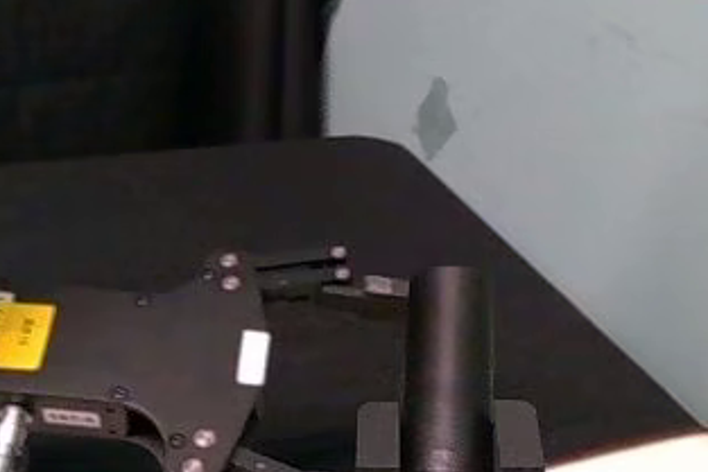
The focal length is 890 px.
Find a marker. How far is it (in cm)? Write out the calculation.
Position in the image: (449, 364)
Opposite edges: (400, 438), (491, 440)
Size in the image = √((491 − 400)² + (440 − 438)²) = 91 px
Physical size ≈ 1.6 cm
Distance = focal length × physical size / size in the image = 890 × 1.6 / 91 = 15.6 cm
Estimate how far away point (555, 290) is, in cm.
60.4
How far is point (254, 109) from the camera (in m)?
0.94
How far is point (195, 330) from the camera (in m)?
0.30
